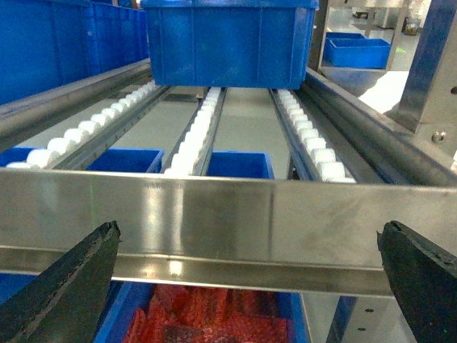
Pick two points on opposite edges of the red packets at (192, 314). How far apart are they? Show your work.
Real span ≈ 30.5 cm
Endpoints: (135, 314), (276, 314)
Span in pixels = 276 - 135 = 141 px
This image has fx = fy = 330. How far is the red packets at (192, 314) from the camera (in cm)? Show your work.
Depth = focal length · real span / span in pixels = 330 · 30.5 / 141 = 71.4 cm
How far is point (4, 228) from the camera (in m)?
0.26
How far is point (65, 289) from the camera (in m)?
0.07
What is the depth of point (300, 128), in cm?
43.5
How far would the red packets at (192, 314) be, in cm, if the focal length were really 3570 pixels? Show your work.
Depth = focal length · real span / span in pixels = 3570 · 30.5 / 141 = 772.2 cm
